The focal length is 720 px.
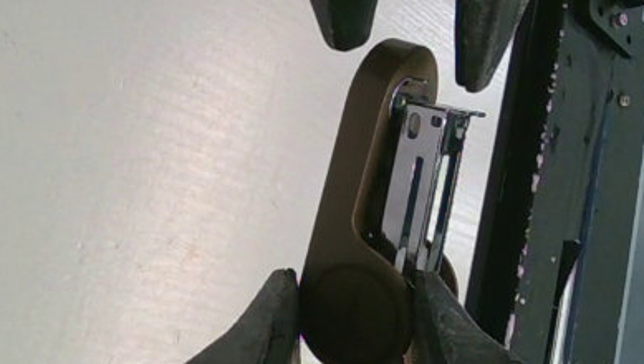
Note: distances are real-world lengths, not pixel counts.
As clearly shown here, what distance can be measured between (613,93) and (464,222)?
171 mm

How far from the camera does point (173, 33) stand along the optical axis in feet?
0.86

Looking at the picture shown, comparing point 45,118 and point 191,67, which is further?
point 191,67

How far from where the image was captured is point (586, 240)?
17.31 inches

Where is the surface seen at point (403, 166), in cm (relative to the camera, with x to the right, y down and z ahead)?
(1.6, -0.3, 13.9)

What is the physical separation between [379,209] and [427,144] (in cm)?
1.6

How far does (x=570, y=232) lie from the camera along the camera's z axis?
0.43 m

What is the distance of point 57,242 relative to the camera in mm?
234

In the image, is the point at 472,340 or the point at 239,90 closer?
the point at 472,340

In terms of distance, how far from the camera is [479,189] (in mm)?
379

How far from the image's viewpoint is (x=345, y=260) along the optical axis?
0.14 metres

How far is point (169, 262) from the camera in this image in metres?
0.26

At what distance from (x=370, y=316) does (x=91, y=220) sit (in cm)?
13.6

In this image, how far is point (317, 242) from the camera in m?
0.14

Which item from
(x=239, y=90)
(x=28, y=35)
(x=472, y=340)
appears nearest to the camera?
(x=472, y=340)

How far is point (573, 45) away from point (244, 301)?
10.92 inches

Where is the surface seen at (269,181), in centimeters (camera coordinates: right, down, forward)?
(-2.1, 0.0, 28.9)

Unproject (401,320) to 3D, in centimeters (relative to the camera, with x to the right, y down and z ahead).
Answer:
(1.5, 2.6, 13.5)

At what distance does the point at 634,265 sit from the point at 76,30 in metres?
0.40

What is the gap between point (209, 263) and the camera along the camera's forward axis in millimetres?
270

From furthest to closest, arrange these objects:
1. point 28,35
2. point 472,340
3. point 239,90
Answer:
point 239,90
point 28,35
point 472,340

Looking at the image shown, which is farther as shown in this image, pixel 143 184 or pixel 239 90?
pixel 239 90

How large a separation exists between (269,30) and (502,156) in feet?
0.57
